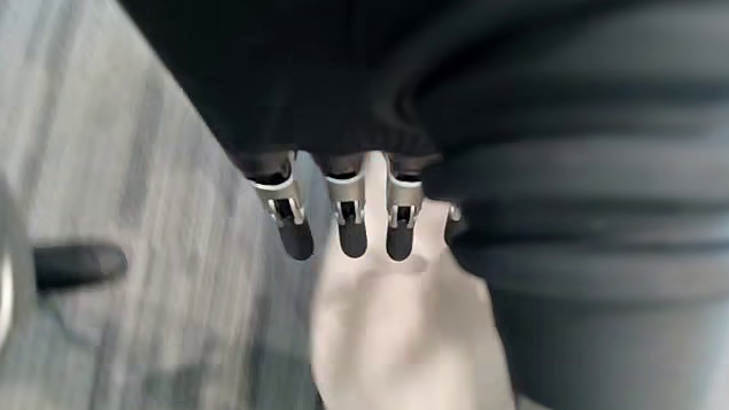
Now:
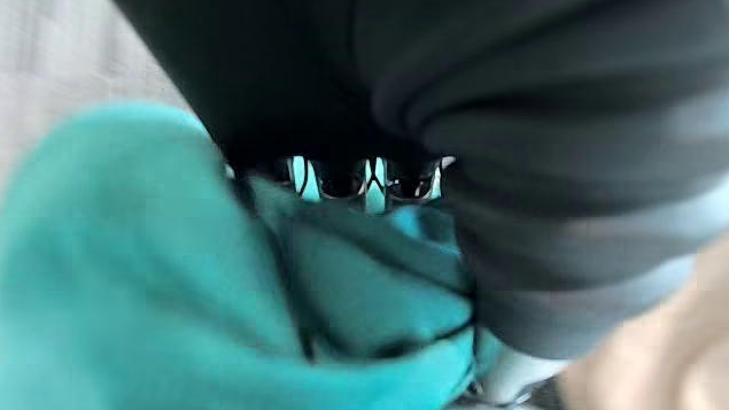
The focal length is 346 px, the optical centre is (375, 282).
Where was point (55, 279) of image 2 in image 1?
out of view
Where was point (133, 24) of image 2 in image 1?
moved
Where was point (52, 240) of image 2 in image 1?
out of view
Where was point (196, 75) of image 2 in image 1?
on the gripper
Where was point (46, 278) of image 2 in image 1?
out of view
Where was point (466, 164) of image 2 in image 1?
on the gripper
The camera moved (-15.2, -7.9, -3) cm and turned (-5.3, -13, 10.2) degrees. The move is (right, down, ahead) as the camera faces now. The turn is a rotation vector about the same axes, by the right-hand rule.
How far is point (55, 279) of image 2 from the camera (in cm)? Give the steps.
Same point in image 1: out of view, so can't triangulate
Depth by eye: about 9.1 cm
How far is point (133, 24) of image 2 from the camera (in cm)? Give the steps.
Same point in image 1: it moved, so can't triangulate
Depth by eye: about 6.2 cm
